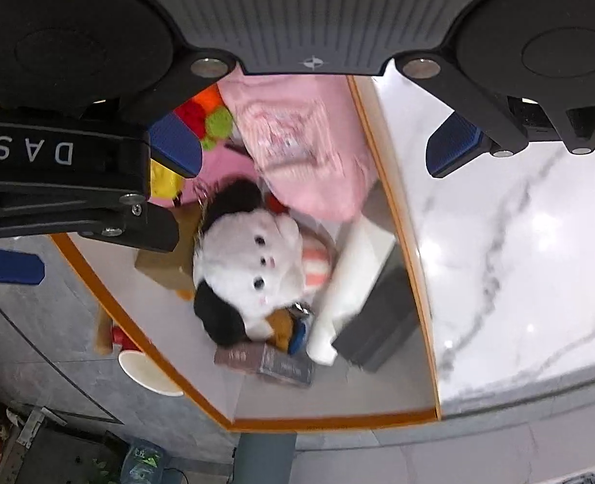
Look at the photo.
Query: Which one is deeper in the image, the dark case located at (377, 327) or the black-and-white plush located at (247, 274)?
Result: dark case
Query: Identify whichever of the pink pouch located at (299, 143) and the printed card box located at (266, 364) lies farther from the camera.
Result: printed card box
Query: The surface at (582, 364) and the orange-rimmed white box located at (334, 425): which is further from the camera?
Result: surface at (582, 364)
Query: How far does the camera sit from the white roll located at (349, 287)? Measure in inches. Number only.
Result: 9.6
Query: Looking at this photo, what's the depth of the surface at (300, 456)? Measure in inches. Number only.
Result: 54.5
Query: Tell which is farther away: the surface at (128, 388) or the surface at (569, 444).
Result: surface at (128, 388)
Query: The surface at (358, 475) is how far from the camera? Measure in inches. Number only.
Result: 48.6
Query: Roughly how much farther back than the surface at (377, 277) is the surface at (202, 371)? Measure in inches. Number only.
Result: 1.7
